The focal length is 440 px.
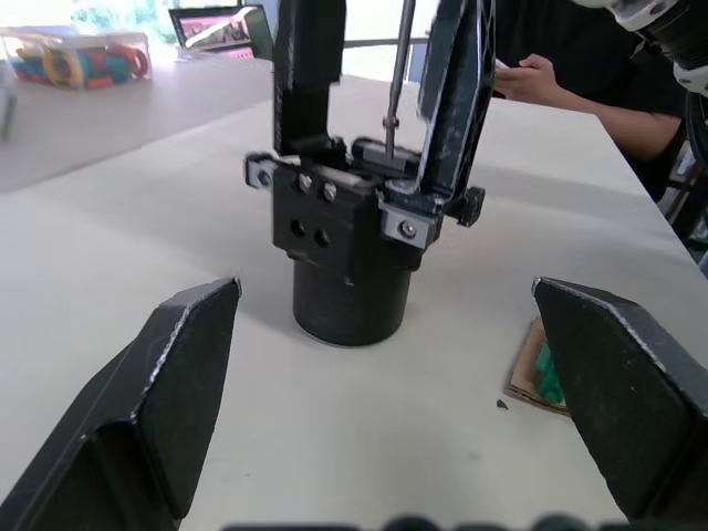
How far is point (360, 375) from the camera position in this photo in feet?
0.52

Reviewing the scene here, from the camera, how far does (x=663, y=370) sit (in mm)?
63

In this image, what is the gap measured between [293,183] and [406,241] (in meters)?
0.04

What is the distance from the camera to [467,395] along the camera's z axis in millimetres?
155

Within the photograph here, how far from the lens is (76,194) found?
0.26 metres

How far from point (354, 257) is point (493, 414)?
7.2 centimetres

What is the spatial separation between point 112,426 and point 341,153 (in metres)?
0.14

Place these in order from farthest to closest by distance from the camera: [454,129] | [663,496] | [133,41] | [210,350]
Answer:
[133,41] → [454,129] → [210,350] → [663,496]

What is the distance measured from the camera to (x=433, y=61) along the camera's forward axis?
0.12 m

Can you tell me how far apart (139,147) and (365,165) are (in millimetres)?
235

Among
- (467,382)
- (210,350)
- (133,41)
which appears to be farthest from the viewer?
(133,41)

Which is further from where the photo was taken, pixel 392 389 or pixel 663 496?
pixel 392 389

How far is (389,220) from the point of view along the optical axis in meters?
0.14

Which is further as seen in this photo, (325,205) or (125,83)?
(125,83)

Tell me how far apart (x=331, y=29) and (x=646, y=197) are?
0.31m

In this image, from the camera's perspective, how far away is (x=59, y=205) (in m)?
0.24

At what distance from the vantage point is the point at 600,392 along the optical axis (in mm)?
77

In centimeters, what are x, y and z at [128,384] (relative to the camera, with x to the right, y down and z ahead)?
(-3.2, 1.8, 6.2)

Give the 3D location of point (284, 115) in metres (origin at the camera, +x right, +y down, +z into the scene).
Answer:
(-0.024, -0.050, 0.152)

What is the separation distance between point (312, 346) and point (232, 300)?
0.08m

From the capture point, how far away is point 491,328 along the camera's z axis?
0.19m

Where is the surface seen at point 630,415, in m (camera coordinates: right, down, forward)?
(0.043, 0.025, 0.069)

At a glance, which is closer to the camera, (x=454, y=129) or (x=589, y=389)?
(x=589, y=389)
